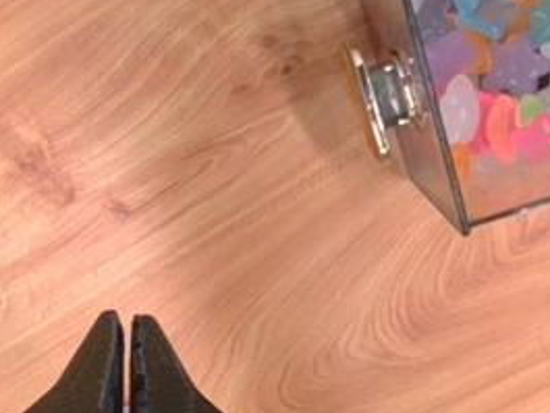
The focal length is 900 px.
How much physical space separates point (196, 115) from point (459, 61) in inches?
3.51

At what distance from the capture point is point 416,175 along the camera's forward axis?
1.023ft

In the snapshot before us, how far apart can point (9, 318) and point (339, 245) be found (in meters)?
0.125

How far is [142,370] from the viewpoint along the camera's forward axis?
112 millimetres

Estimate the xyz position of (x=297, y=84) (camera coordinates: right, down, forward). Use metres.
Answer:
(0.007, -0.042, 0.316)

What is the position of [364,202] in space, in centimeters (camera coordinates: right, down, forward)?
(3.0, -0.1, 32.8)

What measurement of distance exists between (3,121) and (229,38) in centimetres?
8.5

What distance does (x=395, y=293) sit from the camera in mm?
337

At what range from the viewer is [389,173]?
326 mm

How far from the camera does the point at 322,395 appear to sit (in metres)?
0.344

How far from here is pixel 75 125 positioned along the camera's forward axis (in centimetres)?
31.3

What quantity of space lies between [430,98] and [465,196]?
40 mm

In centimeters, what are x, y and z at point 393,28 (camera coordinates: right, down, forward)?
(3.3, -5.2, 27.2)

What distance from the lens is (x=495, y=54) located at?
29.3 cm

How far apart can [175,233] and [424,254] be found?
9.0cm

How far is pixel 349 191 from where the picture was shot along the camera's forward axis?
327 millimetres

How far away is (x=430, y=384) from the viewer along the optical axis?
13.63 inches

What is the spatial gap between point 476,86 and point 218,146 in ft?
0.288
